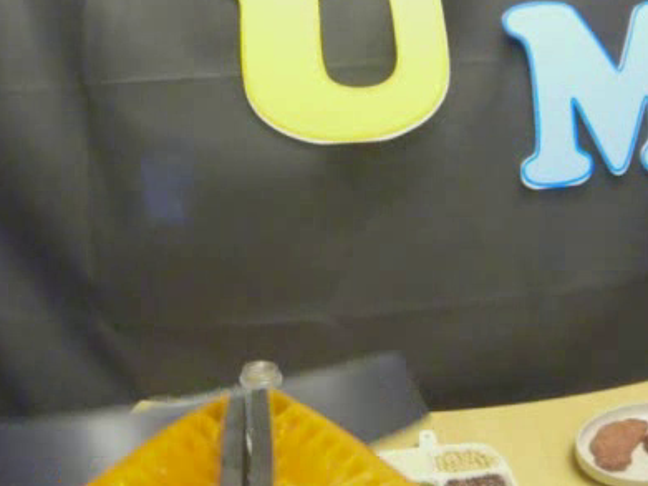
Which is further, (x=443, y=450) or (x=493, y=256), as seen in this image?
(x=493, y=256)

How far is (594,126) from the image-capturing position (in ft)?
2.476

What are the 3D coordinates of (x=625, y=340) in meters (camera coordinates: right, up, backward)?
(0.529, -0.223, -0.817)

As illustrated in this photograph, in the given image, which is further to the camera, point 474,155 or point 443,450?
point 474,155

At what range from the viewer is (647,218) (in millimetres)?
785

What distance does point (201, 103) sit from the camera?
0.752m

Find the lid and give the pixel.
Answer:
[48, 455]

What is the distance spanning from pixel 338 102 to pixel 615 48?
19.14 inches

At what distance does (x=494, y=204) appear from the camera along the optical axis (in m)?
0.778

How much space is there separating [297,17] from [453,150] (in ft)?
1.080

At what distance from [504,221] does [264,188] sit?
0.370 m

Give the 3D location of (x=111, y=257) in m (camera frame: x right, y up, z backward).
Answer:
(-0.329, -0.037, -0.787)

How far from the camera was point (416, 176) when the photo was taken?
771mm

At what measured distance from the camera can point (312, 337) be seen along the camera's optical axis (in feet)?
2.656

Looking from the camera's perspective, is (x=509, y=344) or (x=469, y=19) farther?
(x=509, y=344)

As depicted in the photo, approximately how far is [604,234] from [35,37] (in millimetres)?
1026

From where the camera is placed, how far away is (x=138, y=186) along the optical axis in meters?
0.770

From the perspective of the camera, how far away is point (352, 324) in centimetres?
80.6
